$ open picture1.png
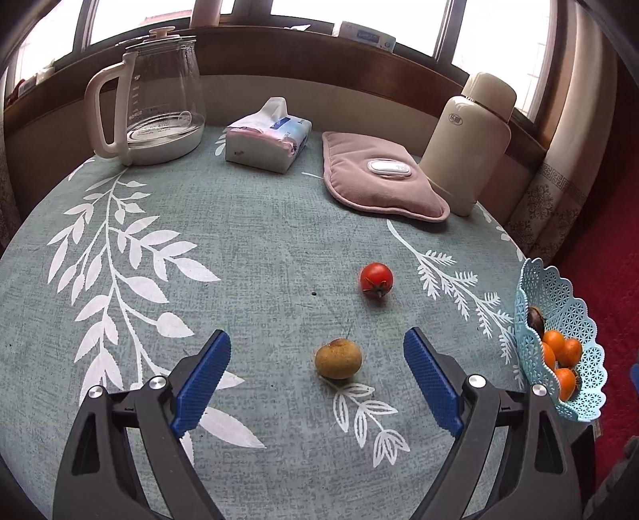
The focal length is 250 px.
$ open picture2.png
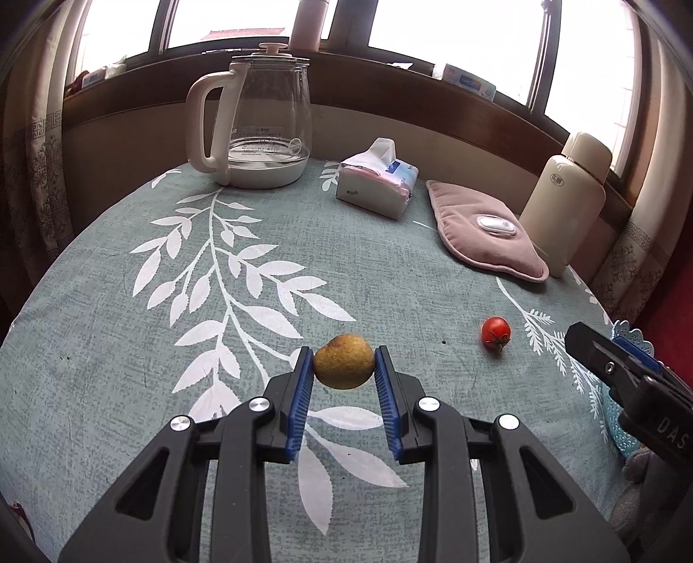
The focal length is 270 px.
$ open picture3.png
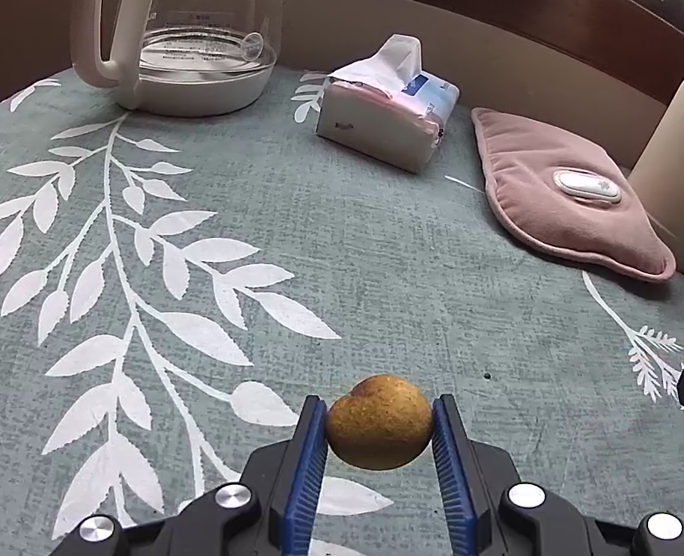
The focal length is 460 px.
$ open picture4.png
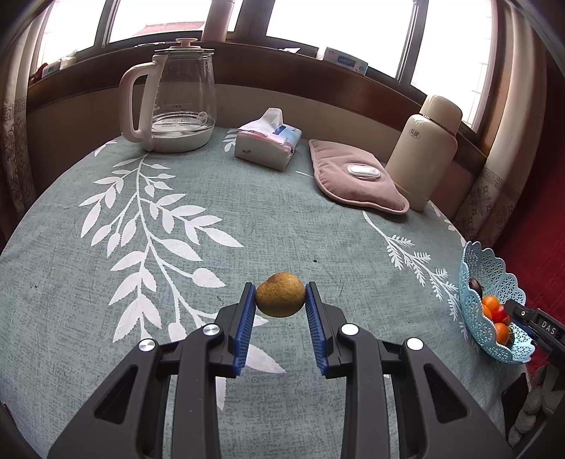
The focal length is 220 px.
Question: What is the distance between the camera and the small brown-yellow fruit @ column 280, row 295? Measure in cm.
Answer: 10.8 cm

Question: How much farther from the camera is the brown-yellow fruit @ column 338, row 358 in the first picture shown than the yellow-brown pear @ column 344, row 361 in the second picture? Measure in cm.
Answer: 2.6 cm

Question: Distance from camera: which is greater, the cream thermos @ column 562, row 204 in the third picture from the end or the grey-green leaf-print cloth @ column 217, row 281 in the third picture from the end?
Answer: The cream thermos

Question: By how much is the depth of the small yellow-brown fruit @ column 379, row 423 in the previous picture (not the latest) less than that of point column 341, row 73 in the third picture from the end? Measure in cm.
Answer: 29.1 cm

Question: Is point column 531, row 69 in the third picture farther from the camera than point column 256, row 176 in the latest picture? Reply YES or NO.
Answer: YES

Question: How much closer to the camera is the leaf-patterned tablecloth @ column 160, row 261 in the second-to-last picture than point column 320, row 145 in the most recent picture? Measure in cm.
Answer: 21.6 cm

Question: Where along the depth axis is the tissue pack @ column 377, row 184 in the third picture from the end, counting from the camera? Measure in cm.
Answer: 31.7 cm

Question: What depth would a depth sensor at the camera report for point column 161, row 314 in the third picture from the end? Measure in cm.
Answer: 16.0 cm

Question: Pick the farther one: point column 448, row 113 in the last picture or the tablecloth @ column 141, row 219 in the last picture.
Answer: Point column 448, row 113 in the last picture

